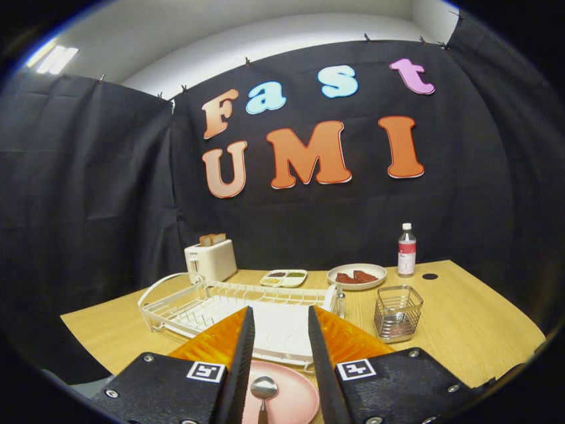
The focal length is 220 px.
Compute the depth of the bottle near x=406, y=249 in camera coordinates. Give it in m. Tell me briefly. It's roughly 0.564 meters from the lens.
From the camera, how far is pixel x=365, y=138 in m? Tell me briefly. I'd say 0.780 meters.
Which of the two, the white dish rack near x=192, y=307 or the small divided dish near x=284, y=277, is further from the camera? Tell me briefly. the small divided dish
